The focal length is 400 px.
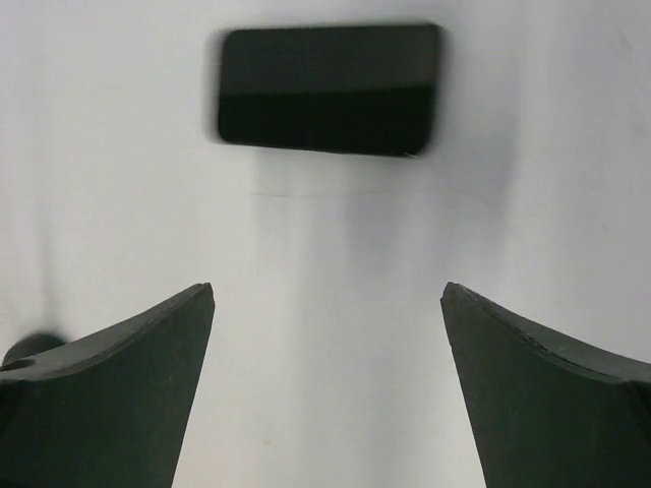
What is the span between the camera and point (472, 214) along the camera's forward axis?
0.224m

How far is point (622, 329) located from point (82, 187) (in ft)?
1.258

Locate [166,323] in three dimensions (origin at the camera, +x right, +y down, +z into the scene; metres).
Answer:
(-0.045, 0.021, 0.108)

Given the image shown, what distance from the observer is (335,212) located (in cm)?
25.1

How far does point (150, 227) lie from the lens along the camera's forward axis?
30.3cm

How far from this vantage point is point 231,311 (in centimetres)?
28.9

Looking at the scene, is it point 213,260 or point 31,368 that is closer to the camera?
point 31,368

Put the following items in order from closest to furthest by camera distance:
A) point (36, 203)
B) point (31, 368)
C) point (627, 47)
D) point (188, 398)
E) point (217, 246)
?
point (31, 368) < point (188, 398) < point (627, 47) < point (217, 246) < point (36, 203)

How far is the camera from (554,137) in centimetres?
20.5

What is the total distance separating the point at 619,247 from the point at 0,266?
0.489 m

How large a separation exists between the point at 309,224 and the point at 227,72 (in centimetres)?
11.2

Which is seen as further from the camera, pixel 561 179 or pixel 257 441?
pixel 257 441

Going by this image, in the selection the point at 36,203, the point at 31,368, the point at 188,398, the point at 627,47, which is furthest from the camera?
the point at 36,203

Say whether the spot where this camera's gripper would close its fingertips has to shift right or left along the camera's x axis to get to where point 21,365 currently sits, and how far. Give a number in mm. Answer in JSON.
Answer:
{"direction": "left", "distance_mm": 58}

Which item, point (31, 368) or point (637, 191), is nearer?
point (31, 368)

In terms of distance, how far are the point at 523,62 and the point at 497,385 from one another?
0.176m

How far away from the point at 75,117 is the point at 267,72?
0.571ft

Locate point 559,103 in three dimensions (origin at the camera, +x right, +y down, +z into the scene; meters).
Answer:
(0.118, -0.074, 0.202)

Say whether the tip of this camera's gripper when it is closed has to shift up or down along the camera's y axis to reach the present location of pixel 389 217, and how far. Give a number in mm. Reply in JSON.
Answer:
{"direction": "up", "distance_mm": 35}

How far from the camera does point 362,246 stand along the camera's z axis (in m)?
0.248

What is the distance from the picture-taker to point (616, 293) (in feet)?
0.675

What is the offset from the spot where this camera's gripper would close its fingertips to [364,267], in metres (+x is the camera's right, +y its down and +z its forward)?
(0.023, -0.004, 0.101)

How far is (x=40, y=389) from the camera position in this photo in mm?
62

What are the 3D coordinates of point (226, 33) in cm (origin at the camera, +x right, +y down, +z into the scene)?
(-6.7, -13.8, 25.4)

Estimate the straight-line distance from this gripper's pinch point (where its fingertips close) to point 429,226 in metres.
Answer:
0.106

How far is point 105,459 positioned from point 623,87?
25.1cm

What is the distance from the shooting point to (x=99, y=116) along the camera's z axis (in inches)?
11.95
